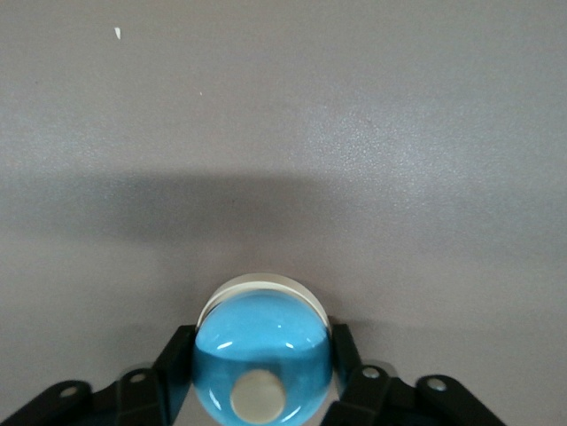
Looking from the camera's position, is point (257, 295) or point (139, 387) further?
point (257, 295)

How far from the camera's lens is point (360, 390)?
103mm

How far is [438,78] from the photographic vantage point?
0.479ft

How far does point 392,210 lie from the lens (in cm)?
15.2

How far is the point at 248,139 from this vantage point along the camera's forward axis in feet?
0.500

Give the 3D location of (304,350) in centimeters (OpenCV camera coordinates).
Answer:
(0.7, 4.9, 12.4)

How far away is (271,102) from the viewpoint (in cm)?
15.1

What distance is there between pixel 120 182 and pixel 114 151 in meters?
0.014

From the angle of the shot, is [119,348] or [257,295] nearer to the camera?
[257,295]

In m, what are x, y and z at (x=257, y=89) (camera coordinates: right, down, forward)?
(-0.012, -0.055, 0.150)

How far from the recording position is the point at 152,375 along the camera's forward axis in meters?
0.113

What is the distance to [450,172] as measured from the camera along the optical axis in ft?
0.490

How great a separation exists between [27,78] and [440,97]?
185 millimetres

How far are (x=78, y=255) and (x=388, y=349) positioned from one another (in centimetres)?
15.1

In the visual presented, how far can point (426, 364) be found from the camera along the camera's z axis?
0.157m

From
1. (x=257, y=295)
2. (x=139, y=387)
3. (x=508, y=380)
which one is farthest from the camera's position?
(x=508, y=380)

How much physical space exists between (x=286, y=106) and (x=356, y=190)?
0.157 ft
